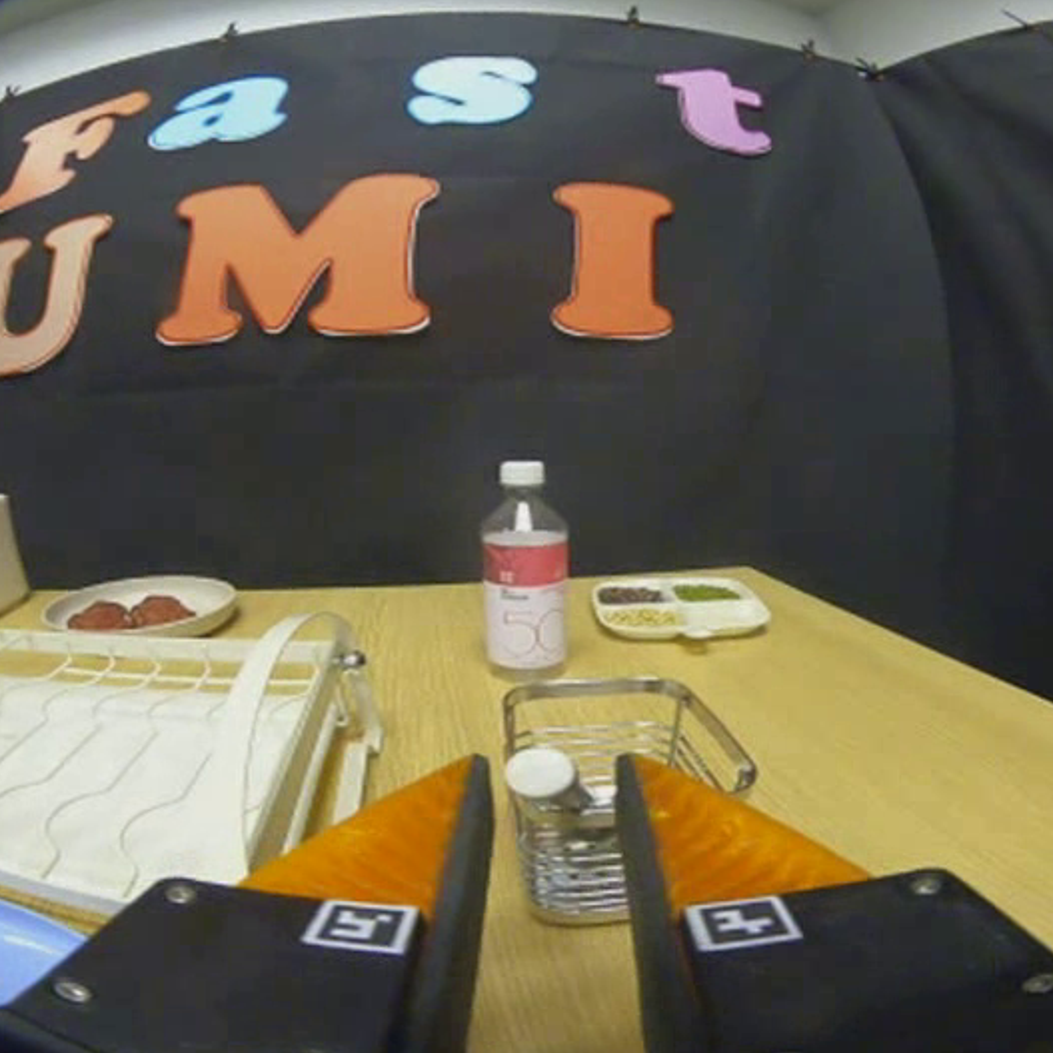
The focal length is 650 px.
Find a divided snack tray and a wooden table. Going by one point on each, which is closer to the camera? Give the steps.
Divided snack tray: pixel (682, 606), depth ≈ 56.8 cm
Wooden table: pixel (938, 774), depth ≈ 27.1 cm
Depths: 27.1 < 56.8
Closer to the camera: wooden table
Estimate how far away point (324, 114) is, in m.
0.631
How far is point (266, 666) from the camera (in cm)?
20.6
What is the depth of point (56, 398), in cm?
66.5
